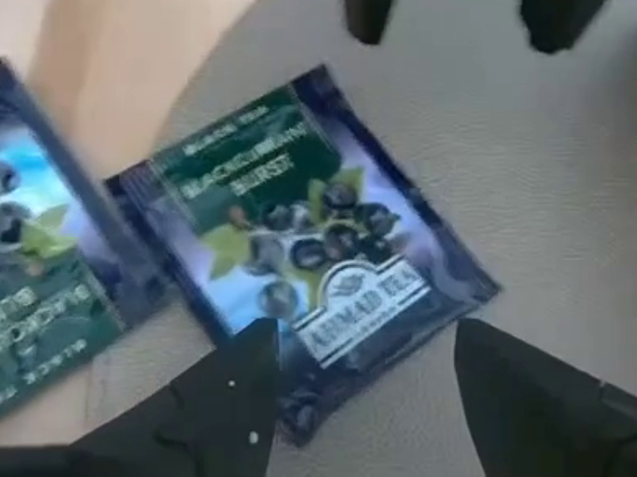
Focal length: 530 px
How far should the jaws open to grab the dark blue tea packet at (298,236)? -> Roughly 2.5 inches
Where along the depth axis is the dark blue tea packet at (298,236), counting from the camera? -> Roughly 5.1 inches
